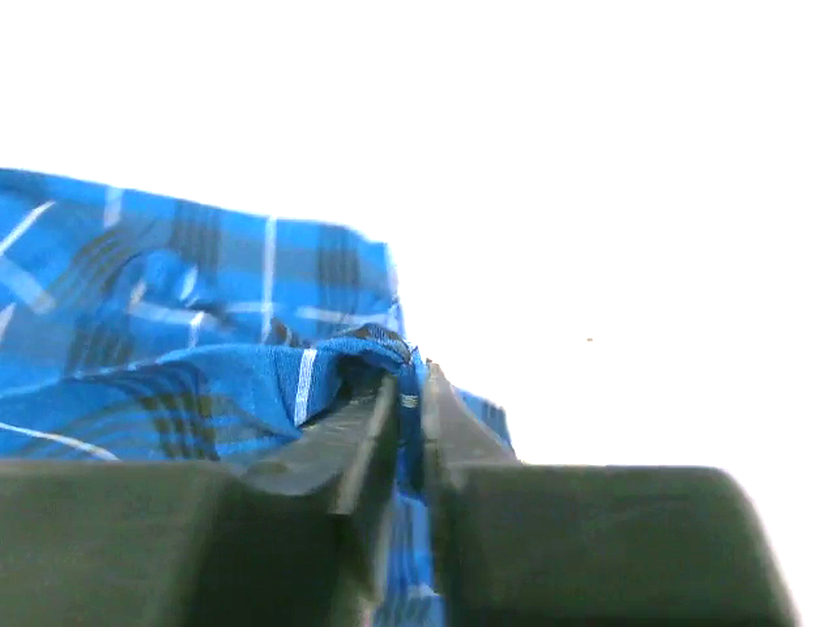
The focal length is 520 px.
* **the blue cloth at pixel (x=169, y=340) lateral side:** Left
